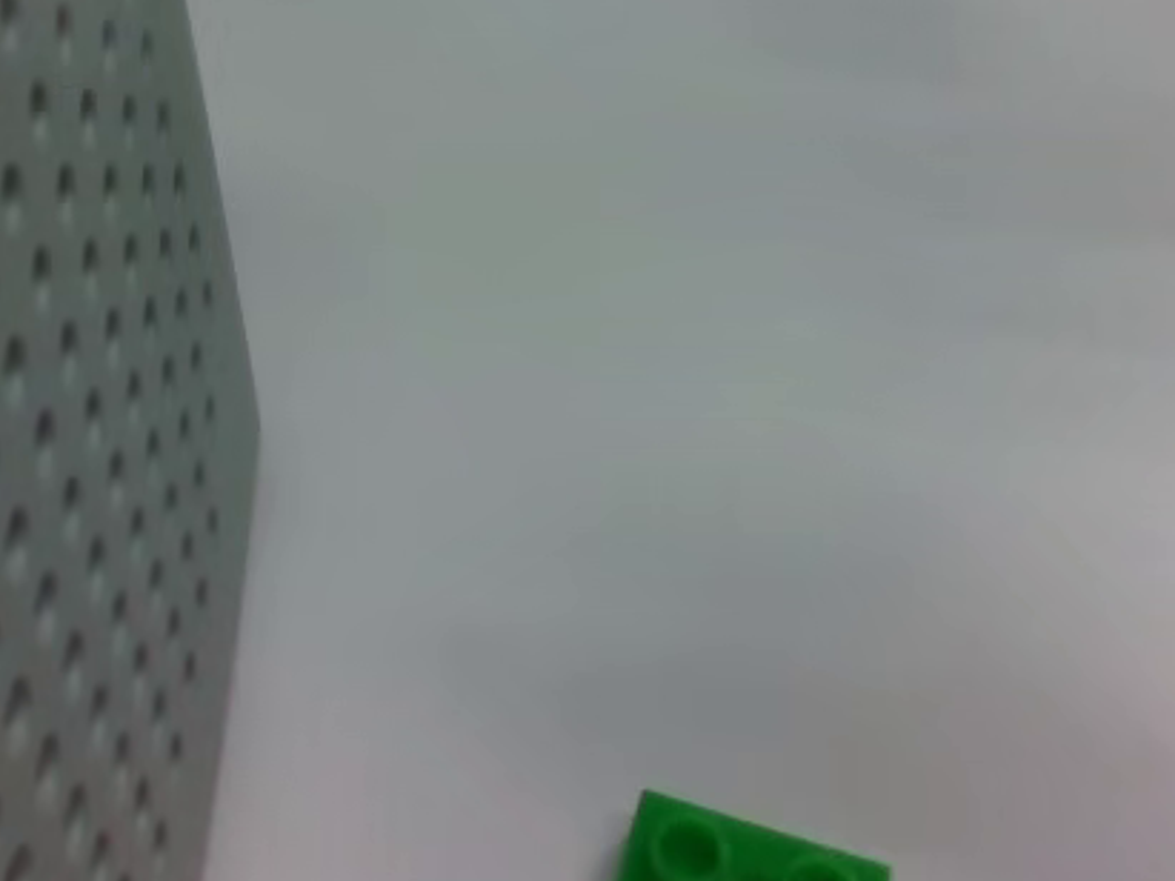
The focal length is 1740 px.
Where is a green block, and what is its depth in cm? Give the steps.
Pixel: (753, 876)
Opposite edges: (616, 863), (881, 863)
Span in pixels = 881 - 616 = 265 px
True span ~ 3.2 cm
Distance from the camera = focal length * true span / span in pixels = 1740 * 3.2 / 265 = 21.0 cm
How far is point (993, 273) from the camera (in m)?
0.280
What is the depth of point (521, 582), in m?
0.249
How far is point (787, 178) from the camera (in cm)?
29.8
